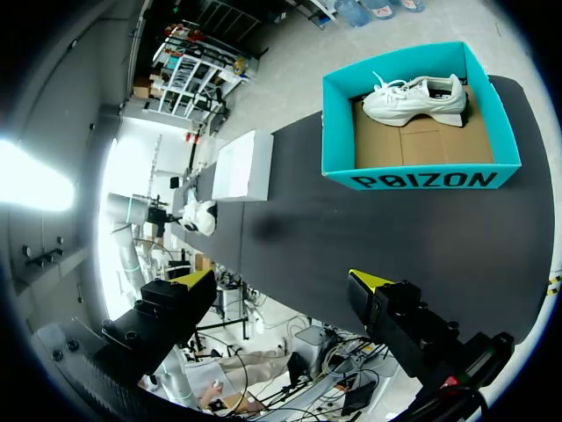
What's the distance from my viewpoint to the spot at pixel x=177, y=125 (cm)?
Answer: 414.1 cm
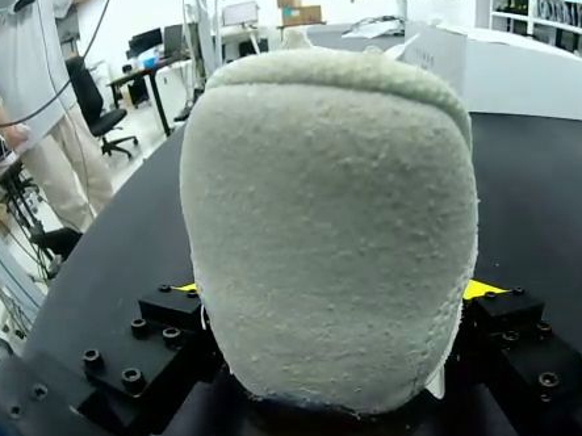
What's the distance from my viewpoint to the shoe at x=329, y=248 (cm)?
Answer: 4.9 cm
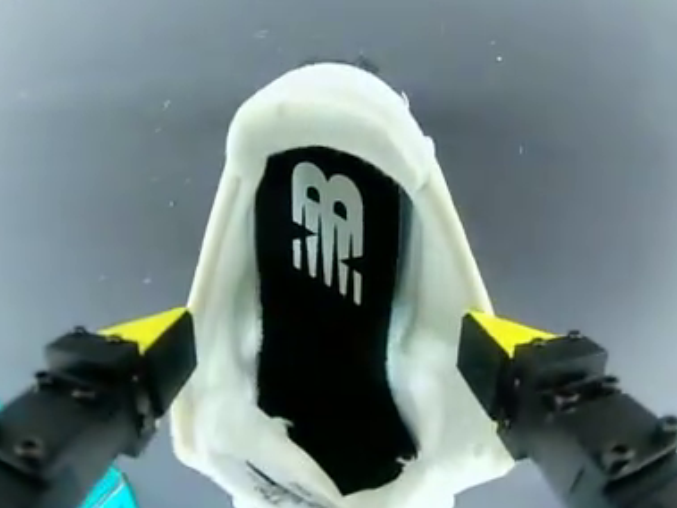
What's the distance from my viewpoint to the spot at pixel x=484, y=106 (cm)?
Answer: 18.1 cm
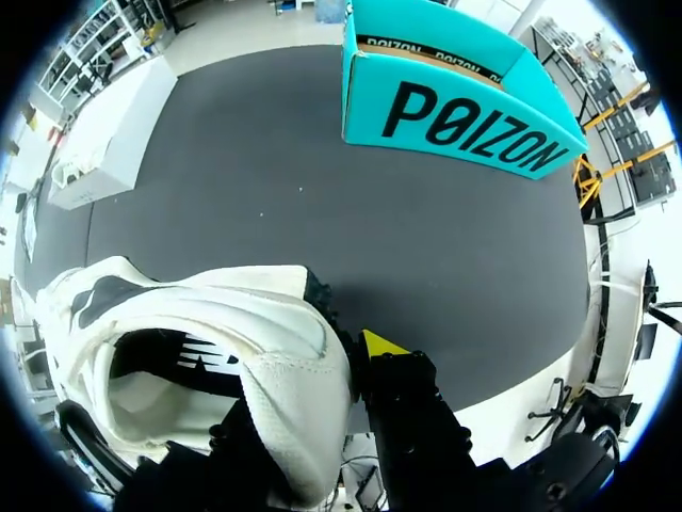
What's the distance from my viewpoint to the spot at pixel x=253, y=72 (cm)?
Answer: 30.9 cm
